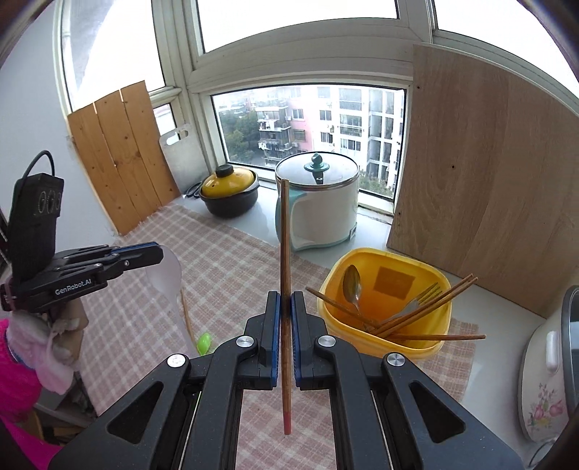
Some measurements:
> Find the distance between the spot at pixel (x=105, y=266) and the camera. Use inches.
Estimated at 5.4 inches.
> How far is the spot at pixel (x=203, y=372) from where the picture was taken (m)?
0.066 meters.
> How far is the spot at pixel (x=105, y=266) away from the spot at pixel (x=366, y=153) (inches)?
roughly 21.9 inches
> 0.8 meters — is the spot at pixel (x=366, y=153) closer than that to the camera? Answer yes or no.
yes
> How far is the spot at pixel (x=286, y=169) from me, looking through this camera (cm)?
About 42.7 centimeters from the camera.
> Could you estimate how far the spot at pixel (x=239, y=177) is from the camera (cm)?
About 55.6 centimeters.
